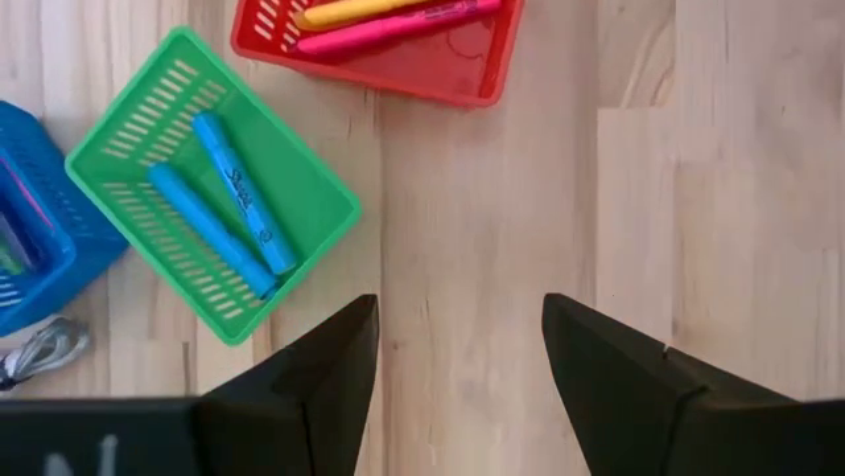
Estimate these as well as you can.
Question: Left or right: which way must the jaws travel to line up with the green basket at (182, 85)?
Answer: The answer is left.

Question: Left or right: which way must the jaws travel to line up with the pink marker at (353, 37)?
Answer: The answer is left.

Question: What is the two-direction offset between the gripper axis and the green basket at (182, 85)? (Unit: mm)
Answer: Go 162 millimetres left and 57 millimetres up.

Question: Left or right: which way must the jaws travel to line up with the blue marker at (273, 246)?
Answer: The answer is left.

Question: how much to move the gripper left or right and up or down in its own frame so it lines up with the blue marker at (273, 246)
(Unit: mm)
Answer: It's 108 millimetres left and 41 millimetres down in the gripper's frame.

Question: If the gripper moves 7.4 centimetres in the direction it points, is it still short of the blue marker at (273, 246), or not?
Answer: Yep

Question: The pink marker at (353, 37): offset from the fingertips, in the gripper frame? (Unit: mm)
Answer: The hand-frame displacement from the fingertips to the pink marker at (353, 37) is 56 millimetres left, 84 millimetres up and 198 millimetres forward.

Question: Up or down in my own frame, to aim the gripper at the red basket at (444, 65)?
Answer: For pointing at the red basket at (444, 65), the required vertical shift in the gripper's own frame is up.

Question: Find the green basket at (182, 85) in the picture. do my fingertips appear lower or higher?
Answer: The fingertips are lower in the picture.

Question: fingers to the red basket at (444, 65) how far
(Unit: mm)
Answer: 212 millimetres from the fingertips.

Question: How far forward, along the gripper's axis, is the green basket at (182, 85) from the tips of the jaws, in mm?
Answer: 184 millimetres forward.

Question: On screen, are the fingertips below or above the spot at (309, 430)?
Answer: The fingertips appear above the spot at (309, 430) in the camera image.

